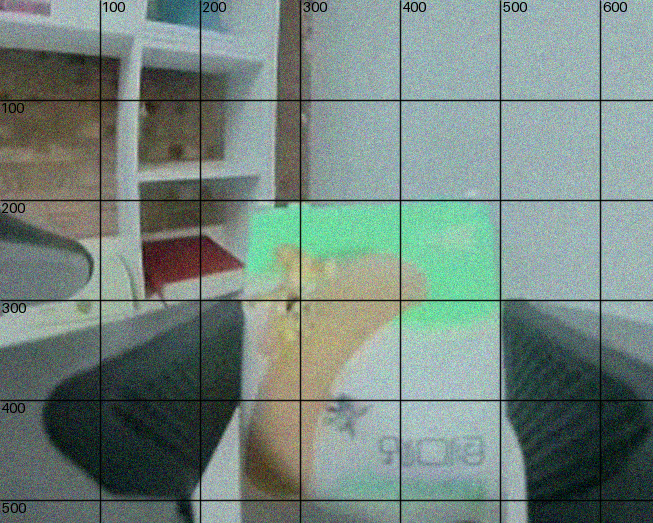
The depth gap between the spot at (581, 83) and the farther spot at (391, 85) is 0.34m.
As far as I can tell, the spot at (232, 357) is 0.10m from the camera.
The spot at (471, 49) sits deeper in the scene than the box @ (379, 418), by 0.55m.
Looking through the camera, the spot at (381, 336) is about 0.09m away.
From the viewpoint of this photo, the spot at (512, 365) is 0.09m away.
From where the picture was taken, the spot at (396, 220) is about 0.09m away.
